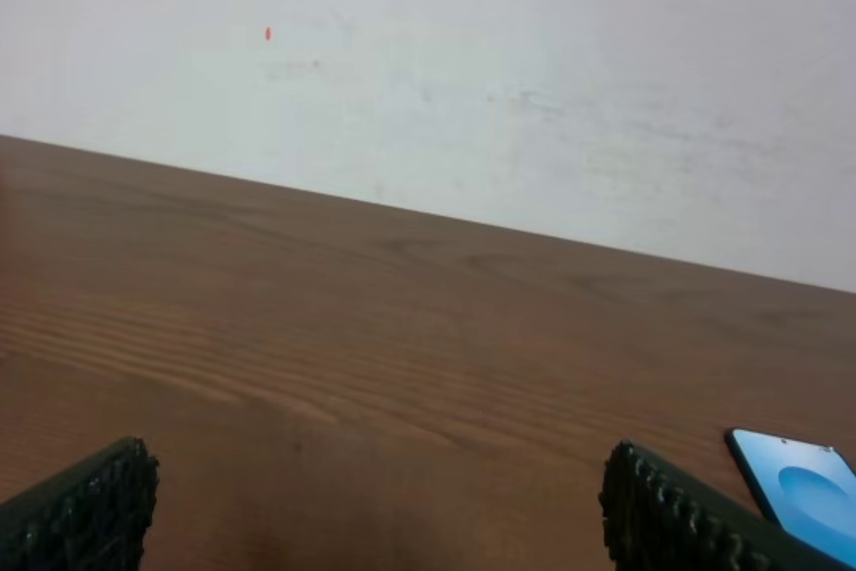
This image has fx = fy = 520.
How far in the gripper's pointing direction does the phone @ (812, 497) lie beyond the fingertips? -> 155 mm
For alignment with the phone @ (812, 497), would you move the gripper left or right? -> Right
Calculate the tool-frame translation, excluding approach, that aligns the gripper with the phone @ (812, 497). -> Right: 264 mm, down: 183 mm
